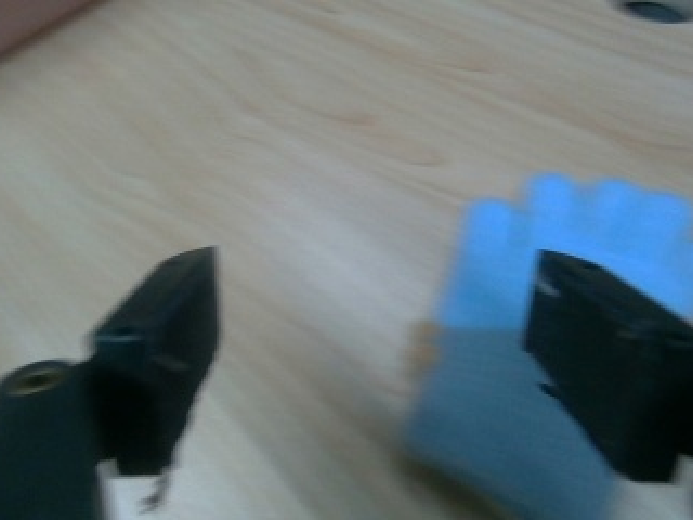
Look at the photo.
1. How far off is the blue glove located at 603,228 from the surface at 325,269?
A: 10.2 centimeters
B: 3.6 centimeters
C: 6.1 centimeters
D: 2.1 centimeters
A
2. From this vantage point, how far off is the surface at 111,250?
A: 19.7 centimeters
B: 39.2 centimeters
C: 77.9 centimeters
A
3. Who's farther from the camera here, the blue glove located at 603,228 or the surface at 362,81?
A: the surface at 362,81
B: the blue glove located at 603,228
A
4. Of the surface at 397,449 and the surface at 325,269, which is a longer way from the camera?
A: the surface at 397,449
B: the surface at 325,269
B
